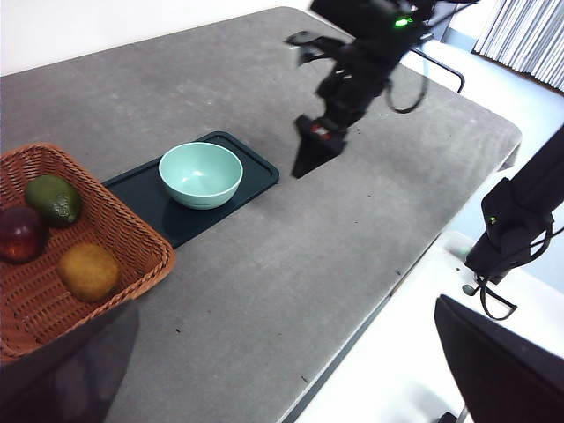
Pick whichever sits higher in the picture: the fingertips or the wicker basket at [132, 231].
the wicker basket at [132, 231]
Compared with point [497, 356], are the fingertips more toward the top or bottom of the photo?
top
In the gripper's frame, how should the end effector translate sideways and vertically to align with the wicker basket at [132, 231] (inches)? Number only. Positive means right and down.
(-7.6, 4.9)
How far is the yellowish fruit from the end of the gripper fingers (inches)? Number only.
15.7
